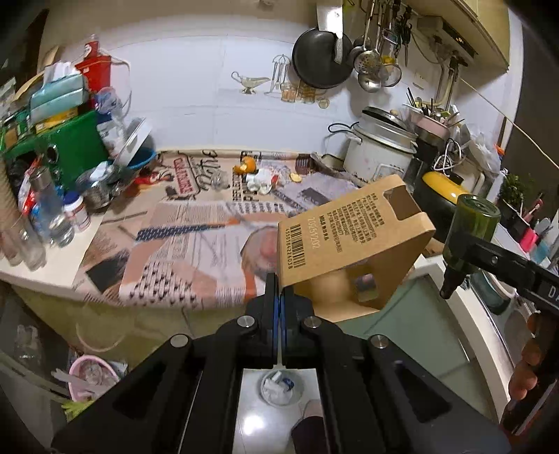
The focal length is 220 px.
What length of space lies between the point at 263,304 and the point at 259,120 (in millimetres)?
746

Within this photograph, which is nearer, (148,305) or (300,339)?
(300,339)

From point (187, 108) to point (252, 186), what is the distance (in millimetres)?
385

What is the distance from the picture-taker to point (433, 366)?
0.45m

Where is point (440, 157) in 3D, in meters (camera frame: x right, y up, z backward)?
(0.743, 0.315, -0.756)

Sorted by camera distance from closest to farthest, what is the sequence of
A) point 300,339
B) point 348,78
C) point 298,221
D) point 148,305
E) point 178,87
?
point 300,339, point 298,221, point 148,305, point 178,87, point 348,78

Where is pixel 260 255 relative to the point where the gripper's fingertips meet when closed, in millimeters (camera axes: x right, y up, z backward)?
(-40, -25, -297)

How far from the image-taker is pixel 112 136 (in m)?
0.44

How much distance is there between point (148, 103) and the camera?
0.56 metres

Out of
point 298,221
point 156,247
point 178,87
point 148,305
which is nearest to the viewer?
point 298,221

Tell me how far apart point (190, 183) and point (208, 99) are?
30.8 cm

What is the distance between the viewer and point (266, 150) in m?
0.79

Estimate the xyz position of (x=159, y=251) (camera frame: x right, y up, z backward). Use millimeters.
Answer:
(-242, -52, -384)

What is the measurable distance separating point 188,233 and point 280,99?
559 millimetres

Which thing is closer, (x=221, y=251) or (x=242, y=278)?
(x=242, y=278)

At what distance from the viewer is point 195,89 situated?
0.58 m

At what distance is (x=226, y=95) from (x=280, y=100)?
193 millimetres

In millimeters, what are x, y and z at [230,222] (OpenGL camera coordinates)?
(-115, 6, -486)

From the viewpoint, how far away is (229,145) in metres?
0.75

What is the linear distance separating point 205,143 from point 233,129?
0.386 feet

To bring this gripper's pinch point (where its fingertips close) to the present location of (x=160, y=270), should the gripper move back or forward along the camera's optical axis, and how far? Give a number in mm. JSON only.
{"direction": "forward", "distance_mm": 219}

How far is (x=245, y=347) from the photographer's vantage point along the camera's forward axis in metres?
0.07

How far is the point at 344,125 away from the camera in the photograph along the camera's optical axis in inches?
30.88

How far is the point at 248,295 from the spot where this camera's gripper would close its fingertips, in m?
0.25

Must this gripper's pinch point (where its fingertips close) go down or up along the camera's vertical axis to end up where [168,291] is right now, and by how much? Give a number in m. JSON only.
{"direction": "down", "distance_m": 0.079}

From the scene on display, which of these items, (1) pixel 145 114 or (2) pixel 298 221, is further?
(1) pixel 145 114

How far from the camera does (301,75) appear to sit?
58.9 cm
